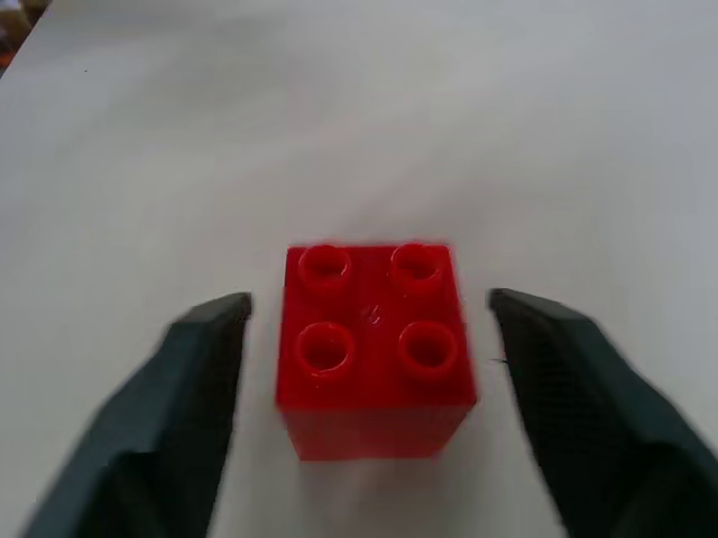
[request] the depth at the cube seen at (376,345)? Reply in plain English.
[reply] 8.1 cm, roughly.
